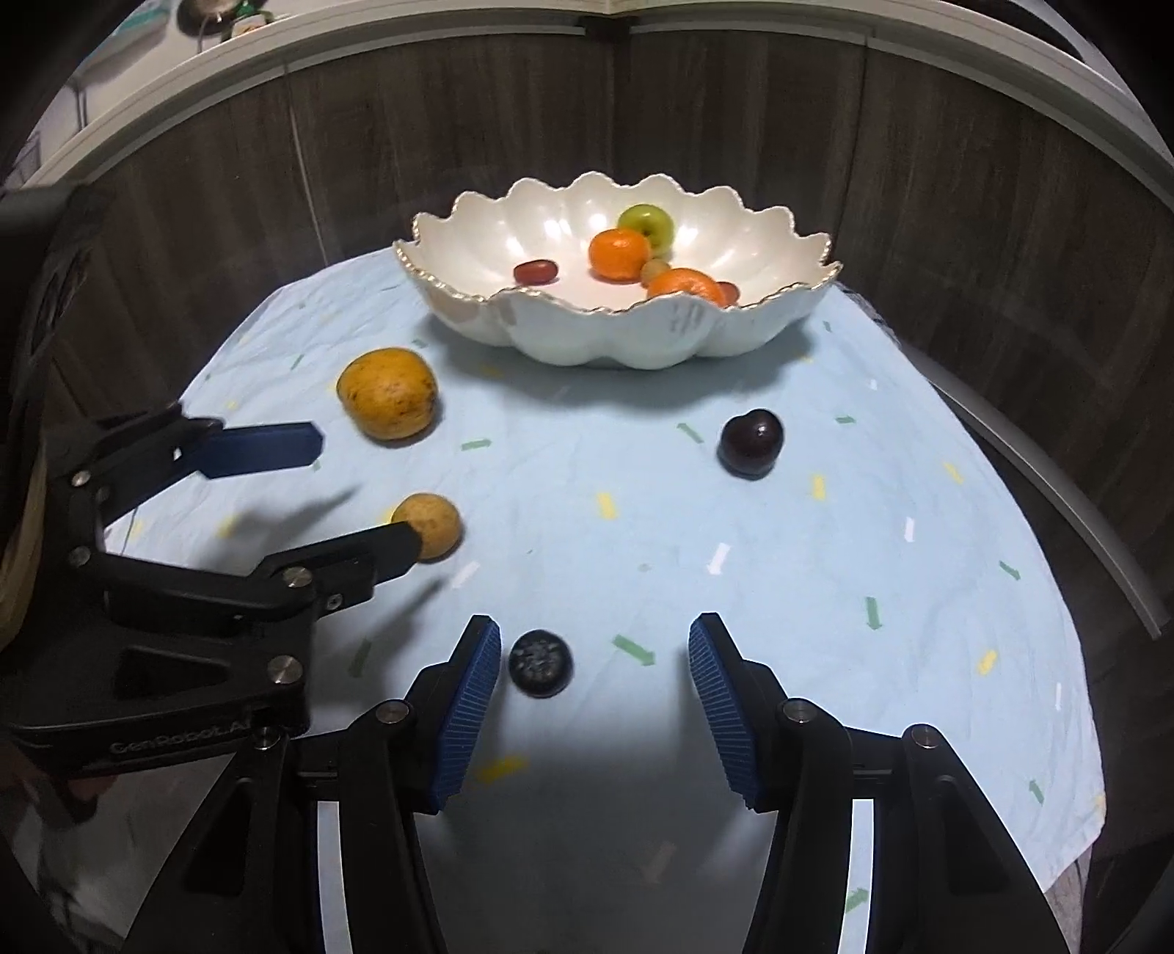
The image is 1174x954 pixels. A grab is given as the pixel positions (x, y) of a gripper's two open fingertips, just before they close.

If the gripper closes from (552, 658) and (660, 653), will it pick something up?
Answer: No

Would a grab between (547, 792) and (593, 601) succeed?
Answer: No

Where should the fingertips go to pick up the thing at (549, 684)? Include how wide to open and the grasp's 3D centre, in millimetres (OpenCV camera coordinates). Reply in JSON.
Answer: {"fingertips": [[481, 689], [603, 644]], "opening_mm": 42, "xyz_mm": [-16, 52, 137]}

